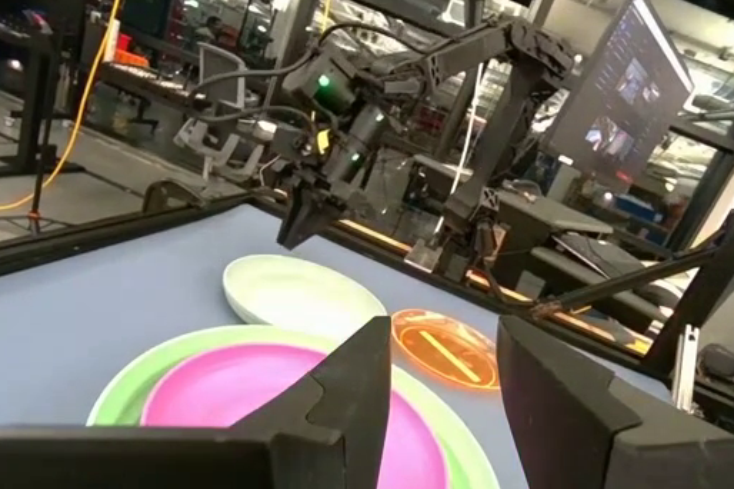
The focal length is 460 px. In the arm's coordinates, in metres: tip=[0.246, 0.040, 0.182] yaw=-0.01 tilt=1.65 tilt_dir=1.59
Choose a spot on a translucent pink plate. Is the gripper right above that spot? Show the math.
Translucent pink plate: at (229, 379)
Where the gripper would land: below the image
Error right in the image ≈ -0.075 m
Error up in the image ≈ 0.188 m
Image right, in the arm's axes = (cos(yaw), sin(yaw)) = (cos(-0.01), sin(-0.01)) = (1.000, -0.010)
Image up, in the arm's axes = (-sin(yaw), cos(yaw)) = (0.010, 1.000)
Move = error right · image right + error up · image up = -0.075 · (1.000, -0.010) + 0.188 · (0.010, 1.000) = (-0.073, 0.189) m
Target = tip + move = (0.246, 0.040) + (-0.073, 0.189) = (0.173, 0.229) m
Distance to move = √((-0.073)² + 0.189²) = 0.203 m
Lined up (within 0.02 m)? 0.203 ≥ 0.02, so no
